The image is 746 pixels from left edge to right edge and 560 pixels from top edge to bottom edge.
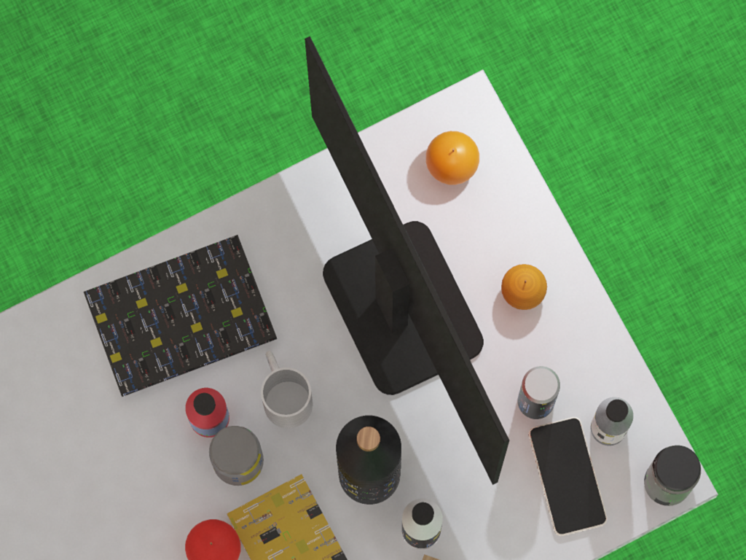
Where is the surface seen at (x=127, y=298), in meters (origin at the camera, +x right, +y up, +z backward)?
(-0.352, -0.027, -3.880)

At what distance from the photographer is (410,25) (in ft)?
15.23

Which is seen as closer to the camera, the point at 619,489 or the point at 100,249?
the point at 619,489

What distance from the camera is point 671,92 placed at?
181.62 inches

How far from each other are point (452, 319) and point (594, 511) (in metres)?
0.34

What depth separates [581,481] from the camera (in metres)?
3.82

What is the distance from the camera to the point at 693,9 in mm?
4645

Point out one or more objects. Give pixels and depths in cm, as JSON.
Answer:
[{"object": "book", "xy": [180, 315], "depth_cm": 387.5}]

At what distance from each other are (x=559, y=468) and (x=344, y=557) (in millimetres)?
329

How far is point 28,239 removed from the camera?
14.963 ft

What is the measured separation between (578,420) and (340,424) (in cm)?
33.9

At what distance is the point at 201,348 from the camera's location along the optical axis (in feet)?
12.68

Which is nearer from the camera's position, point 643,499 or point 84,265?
point 643,499

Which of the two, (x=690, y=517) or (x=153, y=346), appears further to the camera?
(x=690, y=517)

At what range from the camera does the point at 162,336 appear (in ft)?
12.69

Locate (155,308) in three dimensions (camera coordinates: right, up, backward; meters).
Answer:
(-0.312, -0.041, -3.877)

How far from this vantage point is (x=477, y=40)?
463.5 cm

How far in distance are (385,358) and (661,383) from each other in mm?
793
